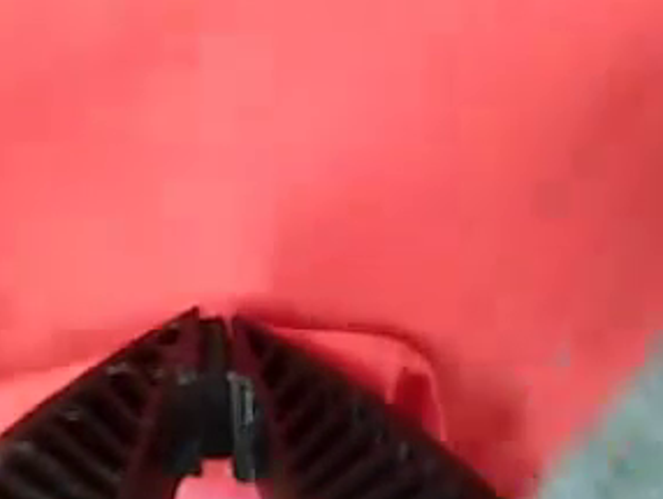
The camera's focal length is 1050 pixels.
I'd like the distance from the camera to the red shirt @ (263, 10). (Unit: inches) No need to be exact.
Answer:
Roughly 5 in.
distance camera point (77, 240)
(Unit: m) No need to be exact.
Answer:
0.15 m, roughly.
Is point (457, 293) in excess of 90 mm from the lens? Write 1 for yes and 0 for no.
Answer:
1
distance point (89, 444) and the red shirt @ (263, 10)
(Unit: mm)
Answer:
Just about 55 mm.
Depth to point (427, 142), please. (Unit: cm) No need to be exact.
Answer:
That's 13 cm.
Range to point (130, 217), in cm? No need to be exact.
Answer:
It's 15 cm away.
